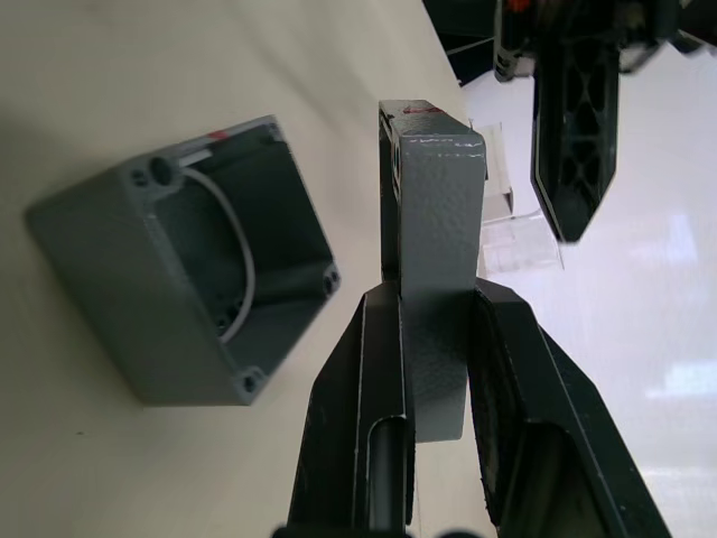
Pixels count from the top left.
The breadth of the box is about 88 mm.
